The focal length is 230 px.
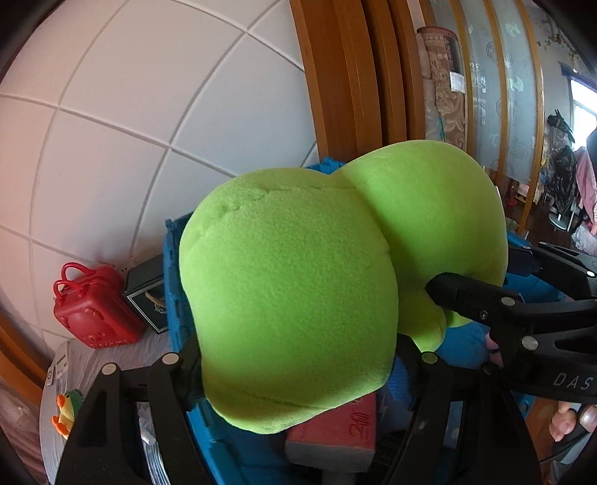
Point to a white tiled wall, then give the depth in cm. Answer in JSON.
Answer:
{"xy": [149, 112], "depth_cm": 44.1}

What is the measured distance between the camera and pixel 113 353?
0.496 m

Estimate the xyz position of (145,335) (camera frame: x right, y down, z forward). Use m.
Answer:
(-0.460, 0.253, 0.551)

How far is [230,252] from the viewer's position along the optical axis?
0.243ft

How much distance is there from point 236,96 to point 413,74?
25.32 inches

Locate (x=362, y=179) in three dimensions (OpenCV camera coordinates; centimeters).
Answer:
(3.0, -3.3, 9.9)

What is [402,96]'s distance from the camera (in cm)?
60.9

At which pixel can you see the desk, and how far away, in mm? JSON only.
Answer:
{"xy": [112, 354], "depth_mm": 490}

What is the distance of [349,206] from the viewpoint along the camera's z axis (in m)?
0.091

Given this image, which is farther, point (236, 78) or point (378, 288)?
point (236, 78)

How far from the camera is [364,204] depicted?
97 millimetres

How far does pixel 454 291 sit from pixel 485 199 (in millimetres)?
64

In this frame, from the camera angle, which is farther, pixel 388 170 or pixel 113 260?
pixel 113 260

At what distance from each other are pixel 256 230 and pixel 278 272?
0.016m

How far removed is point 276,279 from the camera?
0.237 feet

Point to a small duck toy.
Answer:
[67, 410]

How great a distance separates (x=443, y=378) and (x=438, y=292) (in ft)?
0.151

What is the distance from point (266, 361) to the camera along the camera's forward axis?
2.85 inches

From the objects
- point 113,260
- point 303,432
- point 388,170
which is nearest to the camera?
point 388,170

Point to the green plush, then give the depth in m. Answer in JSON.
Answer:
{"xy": [299, 299], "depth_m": 0.072}

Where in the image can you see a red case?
(93, 306)

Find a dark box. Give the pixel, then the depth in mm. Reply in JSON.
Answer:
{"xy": [146, 295], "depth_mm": 481}

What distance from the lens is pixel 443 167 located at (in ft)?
0.317
